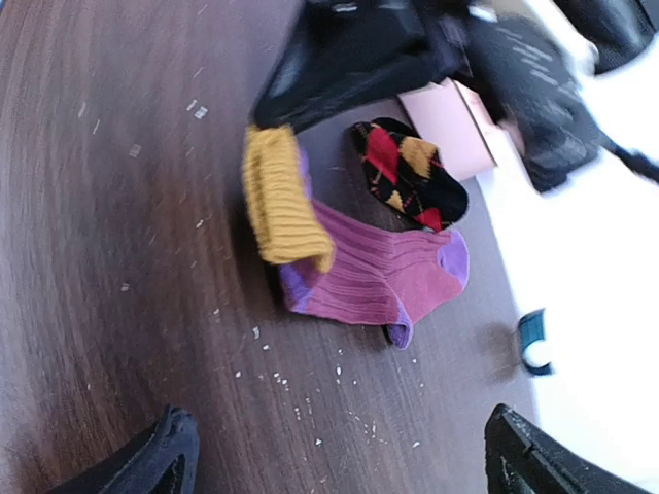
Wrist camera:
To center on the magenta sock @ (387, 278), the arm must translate right.
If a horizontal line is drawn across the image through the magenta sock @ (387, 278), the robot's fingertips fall below it.
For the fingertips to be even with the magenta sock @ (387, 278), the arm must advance 17.0 cm.
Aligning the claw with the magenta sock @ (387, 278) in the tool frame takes 3.8 cm right and 4.2 cm down.
